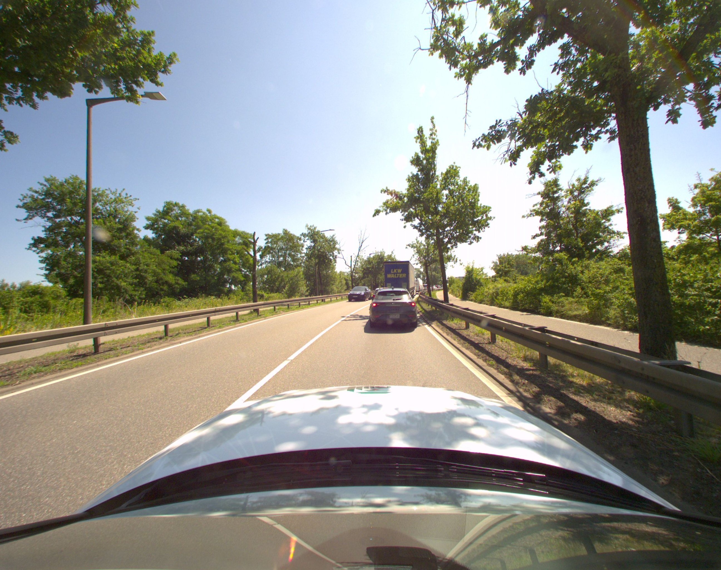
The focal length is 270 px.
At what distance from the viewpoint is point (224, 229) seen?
3014cm

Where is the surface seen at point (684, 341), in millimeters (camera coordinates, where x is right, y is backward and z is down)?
(6373, -5389, 1137)

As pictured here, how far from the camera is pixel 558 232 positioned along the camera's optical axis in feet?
39.2

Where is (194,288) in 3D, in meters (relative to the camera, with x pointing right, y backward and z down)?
(-19.43, -30.64, 0.53)

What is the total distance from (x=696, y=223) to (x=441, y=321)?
7036 mm

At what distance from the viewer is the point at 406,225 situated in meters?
18.1

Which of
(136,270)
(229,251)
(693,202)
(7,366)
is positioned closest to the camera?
(7,366)

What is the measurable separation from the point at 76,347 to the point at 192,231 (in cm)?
2719

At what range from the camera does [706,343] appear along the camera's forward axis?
16.9 ft

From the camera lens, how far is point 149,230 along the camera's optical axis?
2996 cm

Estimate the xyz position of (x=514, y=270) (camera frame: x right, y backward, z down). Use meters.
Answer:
(14.79, -26.85, -1.22)

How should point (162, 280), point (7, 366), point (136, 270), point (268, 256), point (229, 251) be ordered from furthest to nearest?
point (268, 256)
point (229, 251)
point (162, 280)
point (136, 270)
point (7, 366)

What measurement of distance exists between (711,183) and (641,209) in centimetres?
752

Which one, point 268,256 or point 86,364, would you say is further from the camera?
point 268,256

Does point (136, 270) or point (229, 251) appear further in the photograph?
point (229, 251)

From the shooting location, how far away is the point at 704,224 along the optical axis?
6904 millimetres

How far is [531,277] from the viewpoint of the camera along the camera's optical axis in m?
13.0

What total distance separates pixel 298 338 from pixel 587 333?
299 inches

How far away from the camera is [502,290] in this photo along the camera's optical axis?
1502 centimetres

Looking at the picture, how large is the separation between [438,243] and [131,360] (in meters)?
13.5

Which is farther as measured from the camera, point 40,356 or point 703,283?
point 40,356

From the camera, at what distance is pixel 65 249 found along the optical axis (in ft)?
55.6

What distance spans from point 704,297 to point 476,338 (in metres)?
4.43
